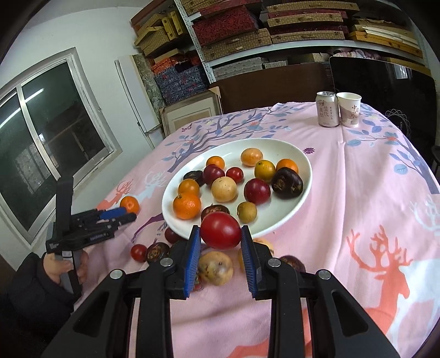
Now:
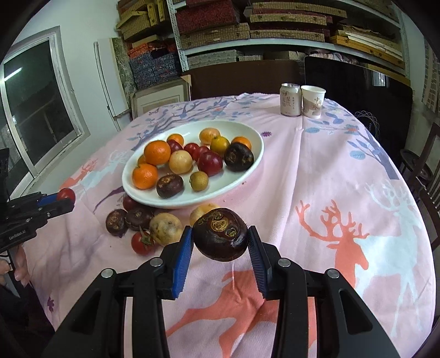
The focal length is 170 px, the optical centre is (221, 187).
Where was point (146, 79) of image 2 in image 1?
[173, 93]
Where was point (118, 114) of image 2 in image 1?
[149, 129]
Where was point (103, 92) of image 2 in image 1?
[132, 109]
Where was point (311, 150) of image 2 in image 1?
[357, 168]
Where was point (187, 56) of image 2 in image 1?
[212, 68]
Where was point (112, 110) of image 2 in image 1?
[143, 126]
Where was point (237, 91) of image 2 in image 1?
[269, 101]
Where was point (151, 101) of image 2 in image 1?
[181, 115]
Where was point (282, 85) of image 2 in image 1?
[318, 94]
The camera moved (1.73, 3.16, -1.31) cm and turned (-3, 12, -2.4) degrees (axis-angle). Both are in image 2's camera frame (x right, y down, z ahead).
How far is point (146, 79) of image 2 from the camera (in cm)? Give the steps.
Match in image 1: (173, 93)
Lens distortion: too large to triangulate
Estimated depth ≈ 128.3 cm
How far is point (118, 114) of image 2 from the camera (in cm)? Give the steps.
Match in image 1: (149, 129)
Lens distortion: too large to triangulate
Estimated depth ≈ 128.7 cm
